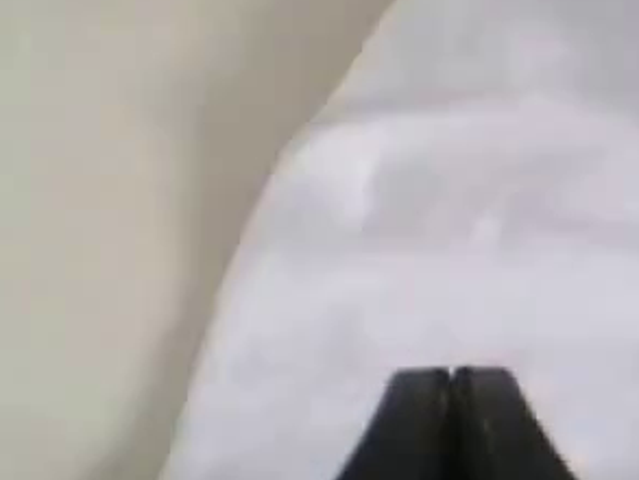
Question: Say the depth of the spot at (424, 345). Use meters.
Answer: 0.234

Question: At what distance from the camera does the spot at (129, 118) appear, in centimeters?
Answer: 23.5

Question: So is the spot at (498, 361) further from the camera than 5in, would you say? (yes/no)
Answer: yes

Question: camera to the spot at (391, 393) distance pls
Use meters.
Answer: 0.110

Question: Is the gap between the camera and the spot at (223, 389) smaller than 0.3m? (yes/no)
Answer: yes

